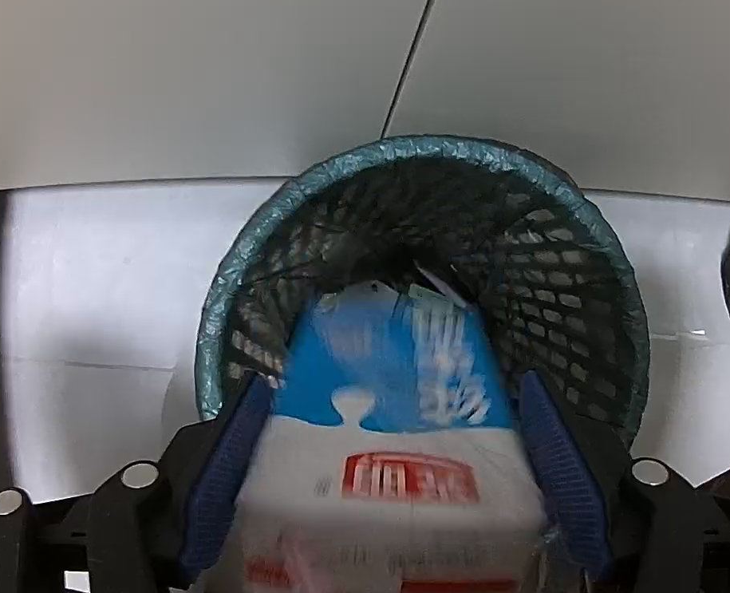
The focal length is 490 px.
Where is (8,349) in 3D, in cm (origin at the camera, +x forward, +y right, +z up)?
(49.5, -44.8, -7.5)

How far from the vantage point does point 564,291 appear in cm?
34.0

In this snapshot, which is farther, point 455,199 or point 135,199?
point 135,199

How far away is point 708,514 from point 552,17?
0.18 meters

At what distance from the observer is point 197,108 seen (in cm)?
26.0

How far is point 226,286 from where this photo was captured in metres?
0.26

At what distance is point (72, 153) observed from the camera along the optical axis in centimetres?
31.8

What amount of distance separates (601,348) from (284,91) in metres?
0.27

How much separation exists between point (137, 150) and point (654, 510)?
370mm

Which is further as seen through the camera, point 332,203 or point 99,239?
point 99,239

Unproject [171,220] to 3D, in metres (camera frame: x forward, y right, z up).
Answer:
(0.512, -0.215, 0.081)

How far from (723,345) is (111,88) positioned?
0.76 metres

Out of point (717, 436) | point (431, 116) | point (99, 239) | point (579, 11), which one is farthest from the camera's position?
point (717, 436)

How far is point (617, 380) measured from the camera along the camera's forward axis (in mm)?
296

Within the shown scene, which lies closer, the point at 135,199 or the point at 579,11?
the point at 579,11

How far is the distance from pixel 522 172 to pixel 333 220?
0.423 ft

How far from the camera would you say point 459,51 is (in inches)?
7.84

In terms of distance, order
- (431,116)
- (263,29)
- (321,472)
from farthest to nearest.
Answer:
(431,116) > (263,29) > (321,472)

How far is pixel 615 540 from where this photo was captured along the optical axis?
0.06 metres

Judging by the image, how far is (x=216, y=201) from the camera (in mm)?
514

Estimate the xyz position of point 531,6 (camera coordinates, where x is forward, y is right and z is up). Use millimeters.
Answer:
(158, 64, 112)

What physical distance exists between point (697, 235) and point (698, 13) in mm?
533

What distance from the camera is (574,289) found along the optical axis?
32.8 cm
